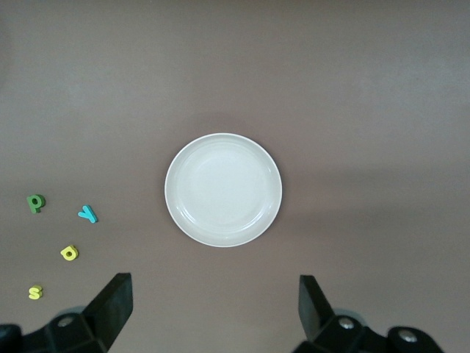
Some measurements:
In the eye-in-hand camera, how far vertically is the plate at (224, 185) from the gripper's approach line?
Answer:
7 mm up
